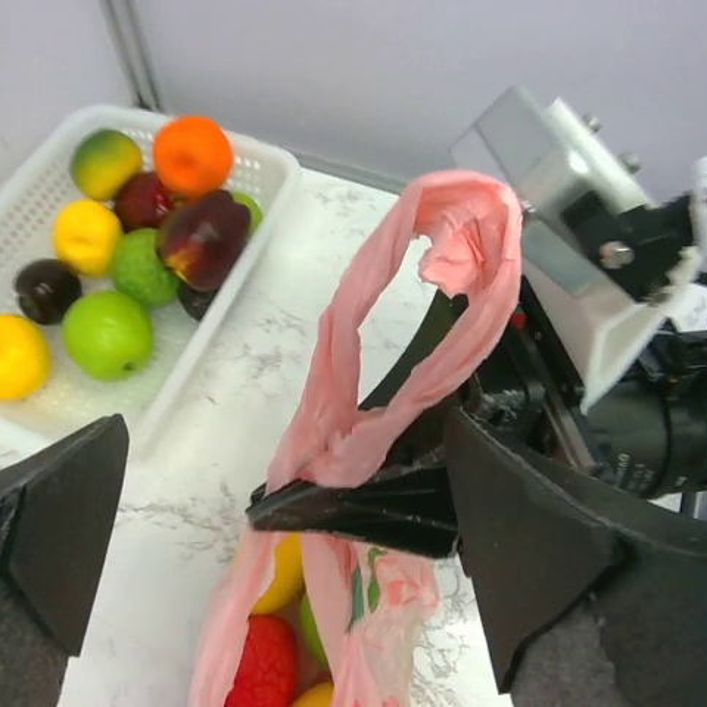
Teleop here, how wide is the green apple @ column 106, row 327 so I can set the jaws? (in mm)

76mm

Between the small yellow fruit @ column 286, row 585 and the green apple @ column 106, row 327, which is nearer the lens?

the small yellow fruit

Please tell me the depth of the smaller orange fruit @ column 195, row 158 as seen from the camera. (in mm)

523mm

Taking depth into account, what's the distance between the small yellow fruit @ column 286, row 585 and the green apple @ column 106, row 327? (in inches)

10in

